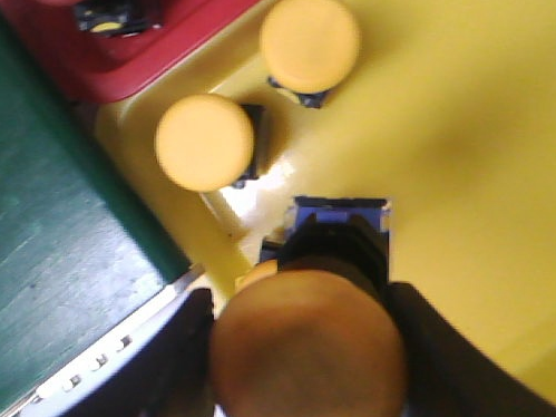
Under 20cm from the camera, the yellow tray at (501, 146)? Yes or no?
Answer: no
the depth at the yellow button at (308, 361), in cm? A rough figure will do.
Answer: 9cm
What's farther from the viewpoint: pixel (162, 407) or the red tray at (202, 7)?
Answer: the red tray at (202, 7)
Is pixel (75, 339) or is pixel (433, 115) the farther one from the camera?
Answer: pixel (433, 115)
